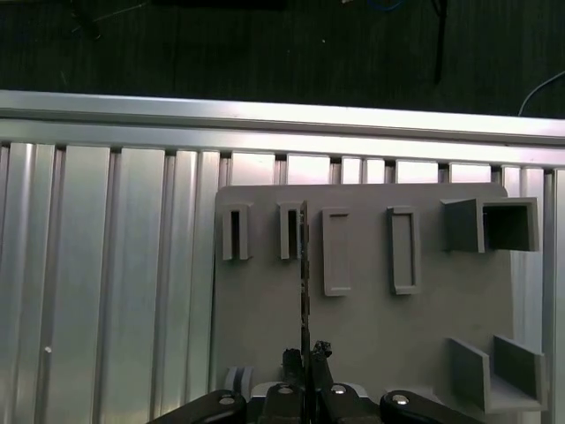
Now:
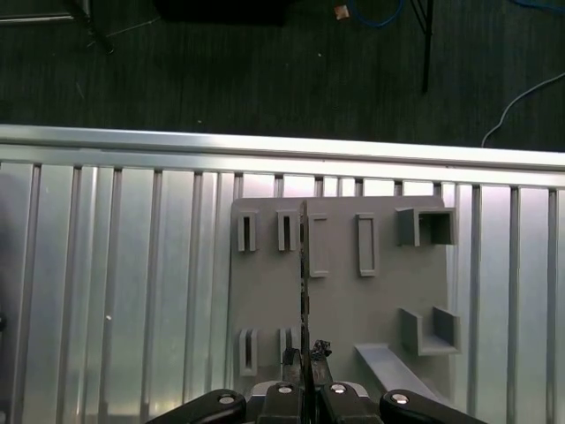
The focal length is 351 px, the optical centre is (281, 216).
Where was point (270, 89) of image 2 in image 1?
[270, 78]
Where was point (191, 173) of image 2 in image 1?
[161, 152]
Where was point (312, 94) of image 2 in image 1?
[316, 84]
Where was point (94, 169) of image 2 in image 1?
[28, 146]
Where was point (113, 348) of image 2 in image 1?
[51, 393]
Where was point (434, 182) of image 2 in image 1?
[492, 165]
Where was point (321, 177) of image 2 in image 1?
[339, 157]
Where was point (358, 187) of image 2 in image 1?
[389, 172]
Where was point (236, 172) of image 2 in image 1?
[222, 151]
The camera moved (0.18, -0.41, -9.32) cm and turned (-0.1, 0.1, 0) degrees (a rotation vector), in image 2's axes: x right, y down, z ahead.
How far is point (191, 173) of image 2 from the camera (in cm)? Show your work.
Same point in image 1: (161, 152)
Lens distortion: small
Without the rotation = (161, 152) rotated by (0.1, -0.1, 0) degrees = (160, 151)
Shift in x = 160 − 191 = -31 px
Pixels from centre = 160 − 281 = -121 px
Depth = (focal length × move right − pixels from centre × move ahead) ÷ shift = (351 × 0.18 − (-121) × (-9.32)) ÷ (-31) = (63.18 − 1127.72) ÷ (-31) = -1064.54 ÷ (-31) = 34.3 cm
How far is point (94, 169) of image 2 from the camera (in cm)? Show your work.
Same point in image 1: (28, 146)
Lens distortion: small
Without the rotation = (28, 146) rotated by (0.1, -0.1, 0) degrees = (27, 145)
Shift in x = 27 − 94 = -67 px
Pixels from centre = 27 − 281 = -254 px
Depth = (focal length × move right − pixels from centre × move ahead) ÷ shift = (351 × 0.18 − (-254) × (-9.32)) ÷ (-67) = (63.18 − 2367.28) ÷ (-67) = -2304.1 ÷ (-67) = 34.4 cm
